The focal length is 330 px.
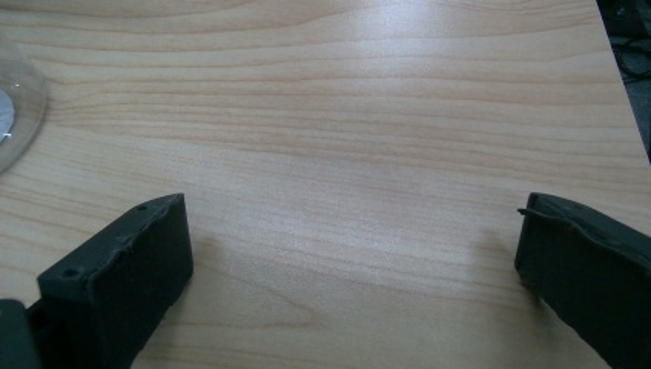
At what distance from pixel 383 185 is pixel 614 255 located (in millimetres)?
61

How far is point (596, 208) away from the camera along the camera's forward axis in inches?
4.17

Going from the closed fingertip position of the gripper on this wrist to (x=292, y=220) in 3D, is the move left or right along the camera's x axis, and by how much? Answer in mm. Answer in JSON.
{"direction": "left", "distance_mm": 19}

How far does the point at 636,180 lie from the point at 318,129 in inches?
4.24

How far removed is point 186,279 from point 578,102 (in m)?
0.149

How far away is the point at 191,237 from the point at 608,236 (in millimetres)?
103

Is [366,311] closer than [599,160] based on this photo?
Yes

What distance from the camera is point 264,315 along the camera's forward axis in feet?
0.301

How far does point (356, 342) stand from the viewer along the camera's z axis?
0.089m

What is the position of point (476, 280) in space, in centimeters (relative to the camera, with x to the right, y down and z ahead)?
(4.4, 2.8, 9.6)

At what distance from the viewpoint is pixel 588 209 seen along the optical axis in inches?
2.92

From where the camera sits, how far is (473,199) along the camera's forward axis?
0.352 feet

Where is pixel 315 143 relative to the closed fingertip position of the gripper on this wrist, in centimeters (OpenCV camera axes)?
(-1.2, -2.1, 0.5)

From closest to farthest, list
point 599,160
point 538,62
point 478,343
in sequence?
point 478,343 → point 599,160 → point 538,62

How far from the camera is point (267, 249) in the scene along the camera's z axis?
10.0 centimetres

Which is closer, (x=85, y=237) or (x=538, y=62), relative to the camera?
(x=85, y=237)

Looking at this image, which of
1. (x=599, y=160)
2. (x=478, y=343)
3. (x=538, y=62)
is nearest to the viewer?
(x=478, y=343)

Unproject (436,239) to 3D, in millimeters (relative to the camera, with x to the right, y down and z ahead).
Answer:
(34, 17, 101)

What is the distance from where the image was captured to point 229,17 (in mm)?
148

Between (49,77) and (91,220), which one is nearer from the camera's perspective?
(91,220)

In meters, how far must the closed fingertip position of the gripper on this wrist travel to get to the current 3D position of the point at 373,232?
0.014

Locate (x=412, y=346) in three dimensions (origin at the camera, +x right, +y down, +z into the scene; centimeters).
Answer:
(2.3, 4.3, 8.8)

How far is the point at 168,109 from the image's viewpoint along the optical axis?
0.408 ft

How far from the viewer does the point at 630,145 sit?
0.116 m

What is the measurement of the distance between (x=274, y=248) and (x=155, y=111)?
0.232 ft

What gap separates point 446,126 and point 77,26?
6.38 inches

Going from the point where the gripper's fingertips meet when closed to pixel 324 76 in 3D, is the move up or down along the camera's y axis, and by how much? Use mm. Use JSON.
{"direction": "up", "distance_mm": 49}
